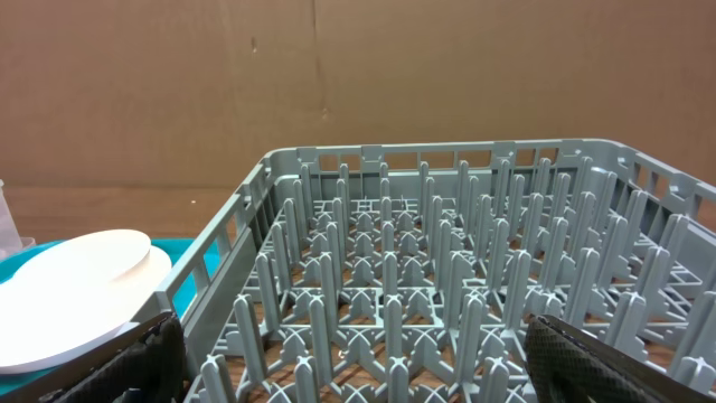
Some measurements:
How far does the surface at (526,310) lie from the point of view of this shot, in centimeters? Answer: Maybe 32.9 centimeters.
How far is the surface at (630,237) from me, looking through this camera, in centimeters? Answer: 41.6 centimeters, roughly.
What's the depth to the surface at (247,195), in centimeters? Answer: Looks like 40.9 centimeters.
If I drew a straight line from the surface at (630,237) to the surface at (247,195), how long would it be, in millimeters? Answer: I get 443 millimeters.
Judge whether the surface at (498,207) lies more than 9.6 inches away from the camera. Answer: Yep
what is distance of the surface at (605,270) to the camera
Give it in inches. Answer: It's about 14.4 inches away.
